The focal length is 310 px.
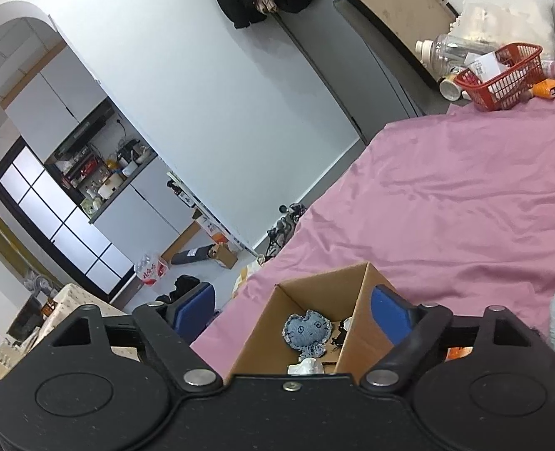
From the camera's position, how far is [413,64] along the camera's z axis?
0.68m

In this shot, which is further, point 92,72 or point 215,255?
point 215,255

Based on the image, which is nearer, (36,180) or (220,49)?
(220,49)

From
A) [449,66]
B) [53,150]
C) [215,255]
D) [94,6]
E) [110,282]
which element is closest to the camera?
[449,66]

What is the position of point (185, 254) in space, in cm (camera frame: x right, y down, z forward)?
(-70.5, 22.5, 230.7)

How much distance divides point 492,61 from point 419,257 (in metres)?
0.46

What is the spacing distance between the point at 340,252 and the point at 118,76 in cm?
133.2

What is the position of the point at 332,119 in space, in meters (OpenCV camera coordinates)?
(0.309, -0.602, 1.673)

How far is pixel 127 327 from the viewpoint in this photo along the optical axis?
8.3 cm

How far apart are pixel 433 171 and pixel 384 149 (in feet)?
0.59

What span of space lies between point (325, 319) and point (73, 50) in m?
1.59

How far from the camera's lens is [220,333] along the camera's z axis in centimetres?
57.7

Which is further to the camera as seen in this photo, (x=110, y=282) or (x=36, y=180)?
(x=110, y=282)

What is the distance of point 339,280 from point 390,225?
173 millimetres

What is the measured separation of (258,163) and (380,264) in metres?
1.22

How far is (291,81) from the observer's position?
152.9 cm

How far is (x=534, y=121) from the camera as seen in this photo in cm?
35.9

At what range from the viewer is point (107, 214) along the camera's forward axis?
2361 millimetres

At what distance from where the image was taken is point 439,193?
1.430 ft

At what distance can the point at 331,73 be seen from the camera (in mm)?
1503

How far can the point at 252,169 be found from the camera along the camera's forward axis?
1553 millimetres

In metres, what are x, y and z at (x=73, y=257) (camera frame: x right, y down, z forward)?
(-2.105, 0.353, 2.699)

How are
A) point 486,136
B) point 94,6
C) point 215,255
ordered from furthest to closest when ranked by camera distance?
1. point 215,255
2. point 94,6
3. point 486,136
